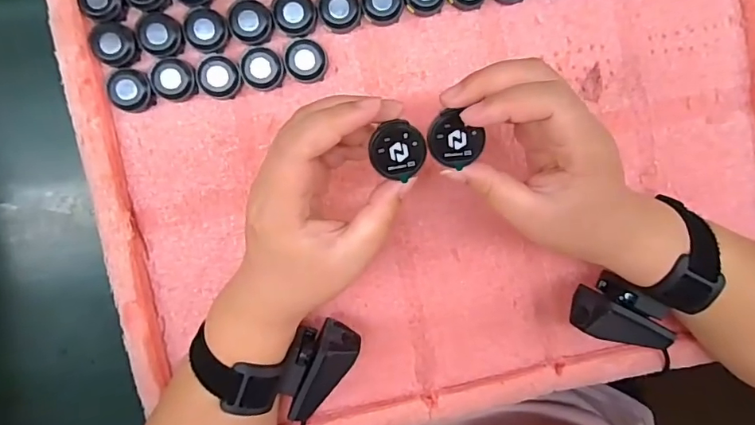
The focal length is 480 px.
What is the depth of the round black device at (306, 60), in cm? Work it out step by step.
Edges: (305, 38), (305, 82)
True size ≈ 3.1 cm
Size in the image = 82 - 38 = 44 px
Distance = focal length · true size / size in the image = 480 · 3.1 / 44 = 33.8 cm
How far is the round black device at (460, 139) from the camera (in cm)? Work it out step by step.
Edges: (433, 120), (476, 159)
True size ≈ 3.0 cm
Size in the image = √((476 - 433)² + (159 - 120)²) = 58 px
Distance = focal length · true size / size in the image = 480 · 3.0 / 58 = 24.8 cm
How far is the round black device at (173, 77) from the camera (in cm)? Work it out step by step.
Edges: (150, 79), (195, 79)
True size ≈ 3.1 cm
Size in the image = 195 - 150 = 45 px
Distance = focal length · true size / size in the image = 480 · 3.1 / 45 = 33.1 cm
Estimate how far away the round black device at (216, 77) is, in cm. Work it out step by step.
Edges: (196, 77), (240, 77)
True size ≈ 3.1 cm
Size in the image = 240 - 196 = 44 px
Distance = focal length · true size / size in the image = 480 · 3.1 / 44 = 33.8 cm
